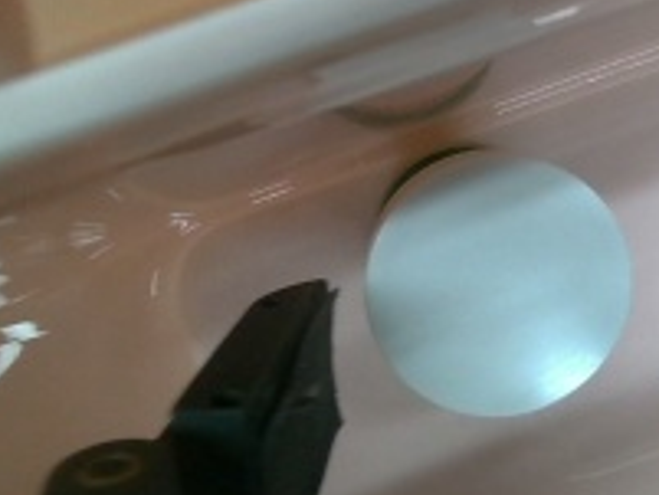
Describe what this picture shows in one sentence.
A blurry close-up shows a dark gripper tip beside a pale, round, flat-topped object on a glossy pinkish surface, with a light-coloured rim or edge along the top.
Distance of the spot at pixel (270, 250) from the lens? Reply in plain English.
The image puts the spot at pixel (270, 250) at a depth of 16 centimeters.
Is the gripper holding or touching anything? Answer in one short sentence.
The gripper doesn't appear to be holding or touching anything.
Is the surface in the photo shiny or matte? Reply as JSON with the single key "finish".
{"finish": "shiny"}
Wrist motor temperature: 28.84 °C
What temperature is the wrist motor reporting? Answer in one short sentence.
The wrist motor is reporting 28.84 °C.
